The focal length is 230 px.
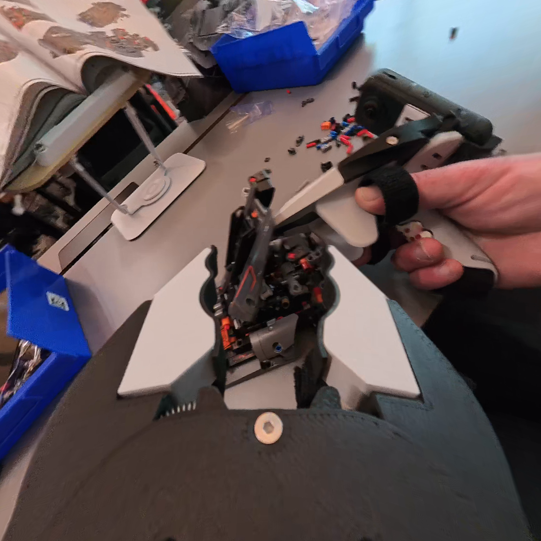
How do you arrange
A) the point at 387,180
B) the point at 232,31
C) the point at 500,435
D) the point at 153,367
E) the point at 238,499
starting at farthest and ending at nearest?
1. the point at 232,31
2. the point at 500,435
3. the point at 387,180
4. the point at 153,367
5. the point at 238,499

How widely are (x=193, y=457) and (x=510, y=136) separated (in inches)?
14.99

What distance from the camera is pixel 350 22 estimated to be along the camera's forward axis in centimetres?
42.4

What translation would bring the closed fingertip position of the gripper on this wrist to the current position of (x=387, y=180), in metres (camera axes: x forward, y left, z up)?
(-0.012, -0.072, 0.040)

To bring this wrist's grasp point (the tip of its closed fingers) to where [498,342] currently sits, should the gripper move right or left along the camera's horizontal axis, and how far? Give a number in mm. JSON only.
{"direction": "right", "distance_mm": 256}

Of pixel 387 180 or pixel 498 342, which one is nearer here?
pixel 387 180

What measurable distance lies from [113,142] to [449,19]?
4.306ft

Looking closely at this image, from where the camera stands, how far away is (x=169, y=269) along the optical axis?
0.36 meters

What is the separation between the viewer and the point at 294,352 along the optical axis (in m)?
0.21

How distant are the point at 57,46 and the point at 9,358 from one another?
0.45 meters

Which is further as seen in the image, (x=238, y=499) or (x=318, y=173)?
(x=318, y=173)

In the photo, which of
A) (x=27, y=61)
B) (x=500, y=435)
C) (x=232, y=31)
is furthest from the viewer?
(x=232, y=31)

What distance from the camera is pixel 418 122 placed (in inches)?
5.87

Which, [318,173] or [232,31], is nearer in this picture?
[318,173]

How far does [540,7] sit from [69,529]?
2.109 feet

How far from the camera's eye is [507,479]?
4.5 cm

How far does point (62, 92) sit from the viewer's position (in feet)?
1.03

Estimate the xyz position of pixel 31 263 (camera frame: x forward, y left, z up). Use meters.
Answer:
(0.425, 0.448, 0.013)

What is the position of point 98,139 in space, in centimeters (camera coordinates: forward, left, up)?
(105.8, 80.1, 61.2)

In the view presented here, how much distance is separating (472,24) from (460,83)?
6.07 inches

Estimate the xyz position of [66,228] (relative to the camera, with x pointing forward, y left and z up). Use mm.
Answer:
(2558, 2294, 475)

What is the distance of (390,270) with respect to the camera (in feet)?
0.74

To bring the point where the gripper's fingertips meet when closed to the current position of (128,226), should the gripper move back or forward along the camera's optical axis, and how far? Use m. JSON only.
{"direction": "forward", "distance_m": 0.325}

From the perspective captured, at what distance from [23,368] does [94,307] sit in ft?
0.37

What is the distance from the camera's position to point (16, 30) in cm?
31.3

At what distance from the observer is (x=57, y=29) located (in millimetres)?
316

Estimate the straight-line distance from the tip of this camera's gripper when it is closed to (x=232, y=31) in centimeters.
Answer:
56.6
